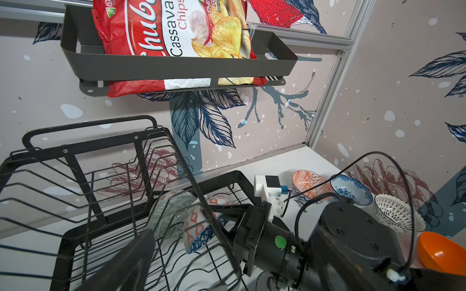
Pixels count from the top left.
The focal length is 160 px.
If the black basket located at column 94, row 66 gets towed away from the middle of the image, which side goes last, left or right?
A: left
B: right
B: right
Suppose the image is cut in two down the middle and only the left piece is saved. Is the part of the black basket located at column 94, row 66 in the saved piece?
A: yes
B: no
A: yes
